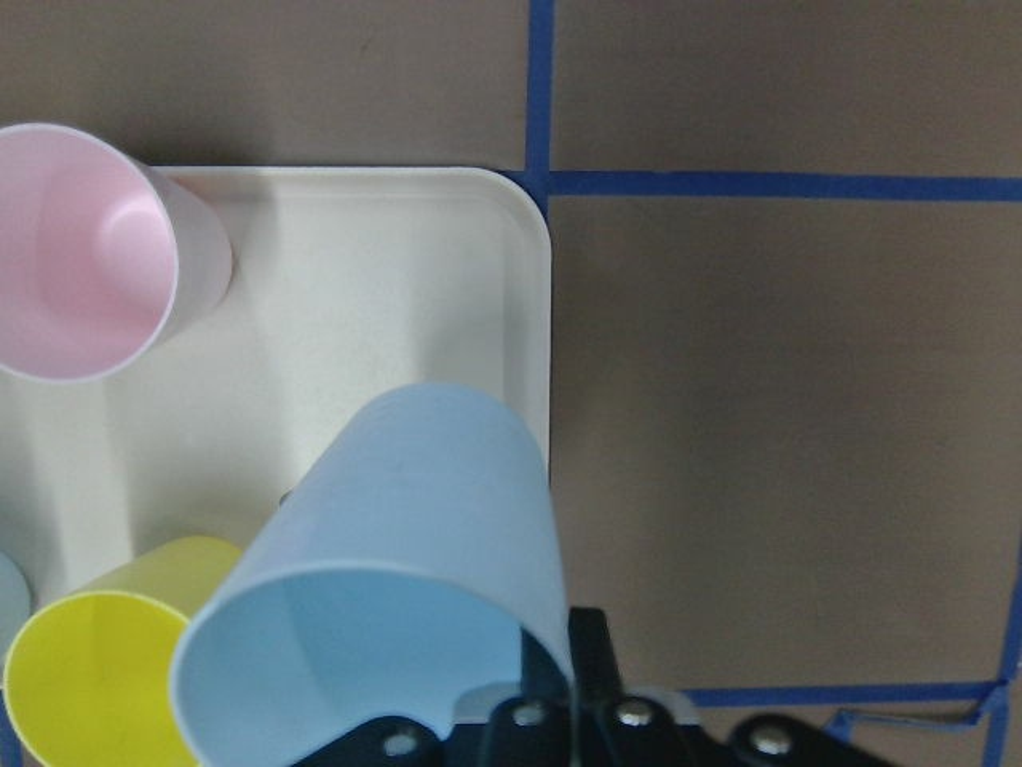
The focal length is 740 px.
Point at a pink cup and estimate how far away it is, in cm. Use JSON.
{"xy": [115, 256], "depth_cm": 29.6}
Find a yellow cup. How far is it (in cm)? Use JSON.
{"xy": [87, 670], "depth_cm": 28.3}
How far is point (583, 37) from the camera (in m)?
0.297
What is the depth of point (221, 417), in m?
0.318
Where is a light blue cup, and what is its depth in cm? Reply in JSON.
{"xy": [388, 592], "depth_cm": 17.9}
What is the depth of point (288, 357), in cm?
31.5
